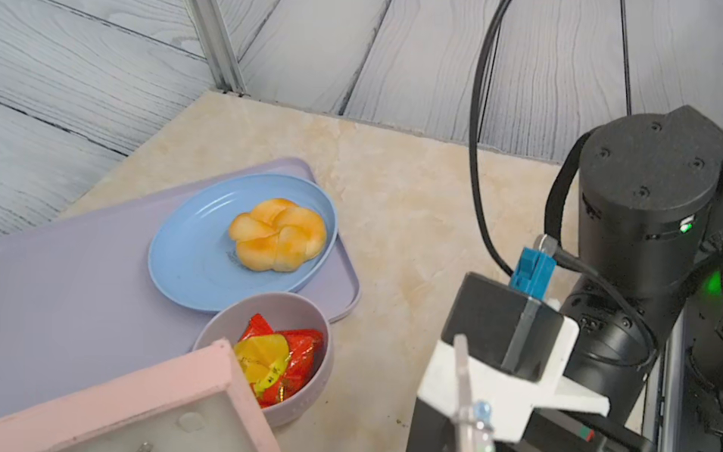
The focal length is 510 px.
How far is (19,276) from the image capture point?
0.611 m

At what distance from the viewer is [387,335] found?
0.497 metres

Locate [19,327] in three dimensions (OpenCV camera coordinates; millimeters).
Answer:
(-327, 95, 563)

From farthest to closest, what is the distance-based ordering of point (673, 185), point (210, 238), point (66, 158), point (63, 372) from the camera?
point (66, 158), point (210, 238), point (63, 372), point (673, 185)

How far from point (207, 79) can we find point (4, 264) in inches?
14.57

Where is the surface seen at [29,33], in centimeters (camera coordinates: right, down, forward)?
(-35.4, -19.6, 64.5)

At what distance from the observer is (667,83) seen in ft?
1.921

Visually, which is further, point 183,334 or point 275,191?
point 275,191

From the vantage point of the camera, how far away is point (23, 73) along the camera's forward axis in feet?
2.121

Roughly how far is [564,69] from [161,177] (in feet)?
1.760

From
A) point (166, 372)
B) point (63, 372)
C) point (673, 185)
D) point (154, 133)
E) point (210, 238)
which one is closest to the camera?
point (673, 185)

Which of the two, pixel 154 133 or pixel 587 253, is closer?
pixel 587 253

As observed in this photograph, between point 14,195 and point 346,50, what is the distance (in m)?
0.437

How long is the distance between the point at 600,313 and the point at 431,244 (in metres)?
0.345

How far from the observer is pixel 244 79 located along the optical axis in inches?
34.95

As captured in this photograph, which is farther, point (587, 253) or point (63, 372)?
point (63, 372)

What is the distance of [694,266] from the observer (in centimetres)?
22.5

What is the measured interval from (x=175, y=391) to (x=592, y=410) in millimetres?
168

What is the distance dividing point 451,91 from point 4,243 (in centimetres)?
56.4

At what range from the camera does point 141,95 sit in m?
0.766

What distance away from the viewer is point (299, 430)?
44.6 centimetres

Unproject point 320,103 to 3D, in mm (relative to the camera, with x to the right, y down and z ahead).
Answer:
(-56, -182, 850)

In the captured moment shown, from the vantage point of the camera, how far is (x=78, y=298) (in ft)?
1.898
